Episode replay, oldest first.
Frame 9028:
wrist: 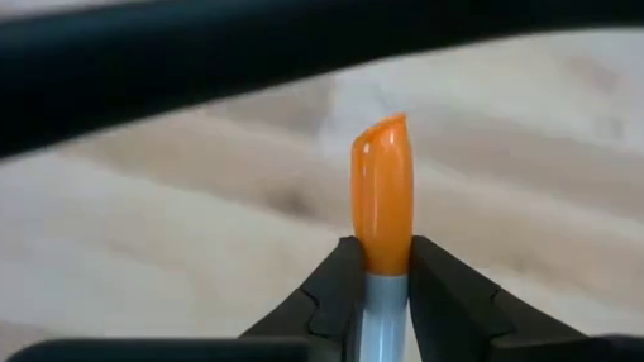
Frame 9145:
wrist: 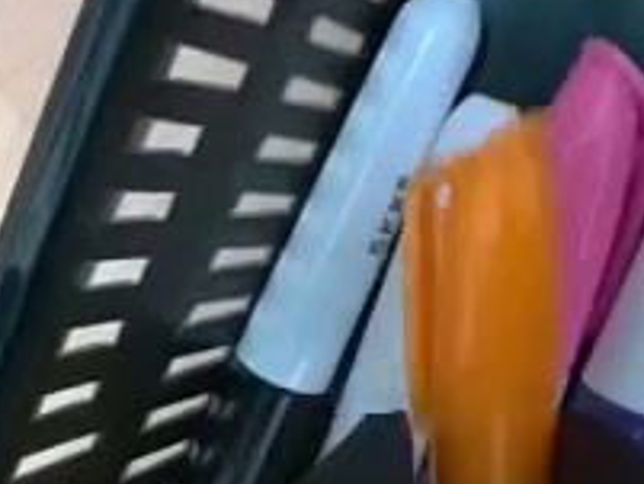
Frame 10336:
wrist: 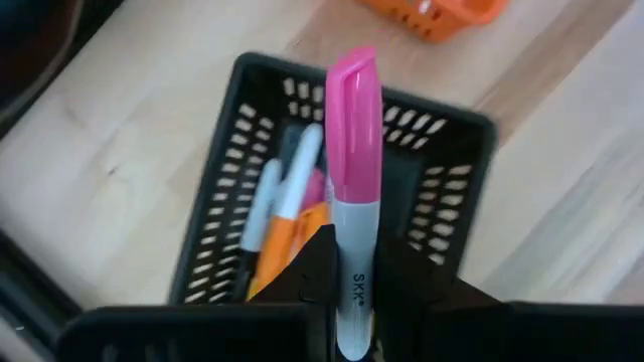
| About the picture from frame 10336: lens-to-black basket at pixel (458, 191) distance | 0.144 m |
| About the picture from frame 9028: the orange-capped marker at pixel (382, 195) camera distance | 0.095 m |
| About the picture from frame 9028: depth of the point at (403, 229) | 0.095 m |
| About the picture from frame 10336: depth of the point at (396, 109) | 0.149 m |
